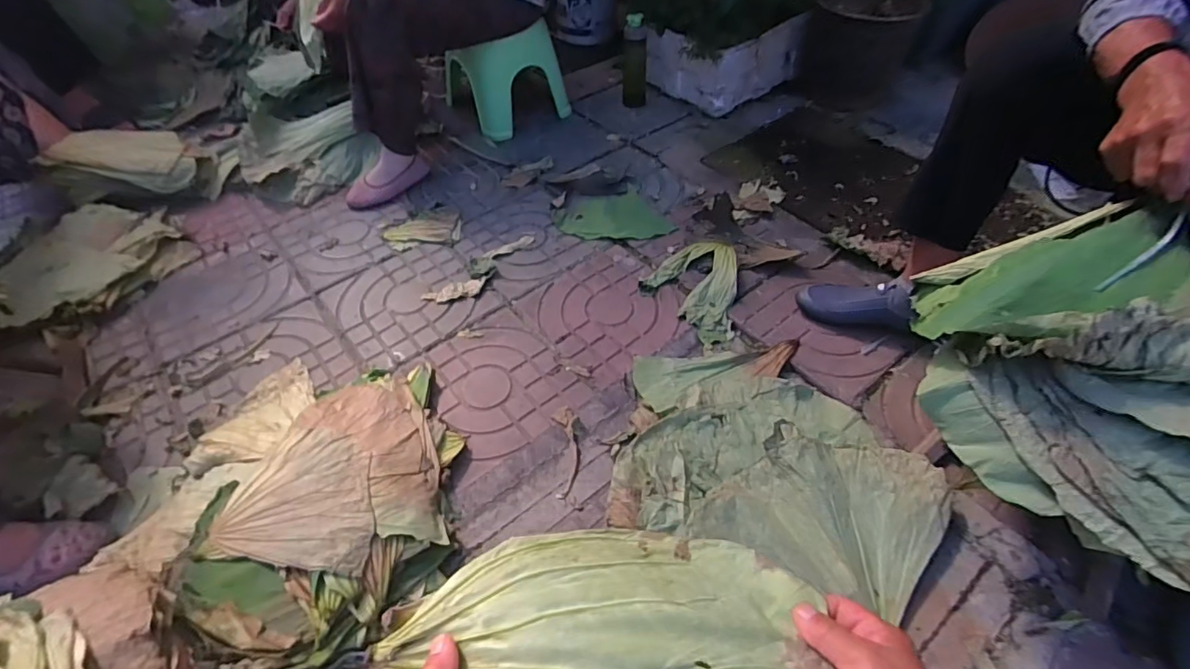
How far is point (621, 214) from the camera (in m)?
1.313
